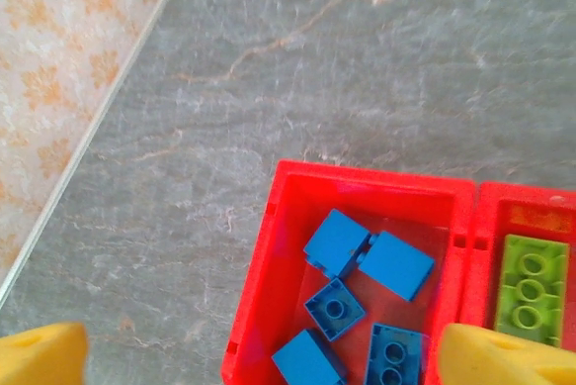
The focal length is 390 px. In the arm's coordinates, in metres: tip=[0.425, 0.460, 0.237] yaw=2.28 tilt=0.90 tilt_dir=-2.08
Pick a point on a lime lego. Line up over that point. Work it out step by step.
Lime lego: pixel (531, 283)
Going straight down, the gripper lands at: (377, 344)
Error right in the image ~ 0.093 m
Error up in the image ~ 0.033 m
Image right, in the arm's axes = (cos(yaw), sin(yaw)) = (cos(2.28), sin(2.28)) = (-0.651, 0.759)
Image up, in the arm's axes = (-sin(yaw), cos(yaw)) = (-0.759, -0.651)
Move = error right * image right + error up * image up = 0.093 * (-0.651, 0.759) + 0.033 * (-0.759, -0.651) = (-0.086, 0.049) m
Goal = tip + move = (0.425, 0.460) + (-0.086, 0.049) = (0.339, 0.509) m
Length of the move = sqrt((-0.086)**2 + 0.049**2) = 0.099 m
Lined up already (within 0.02 m)? 0.099 >= 0.02, so no
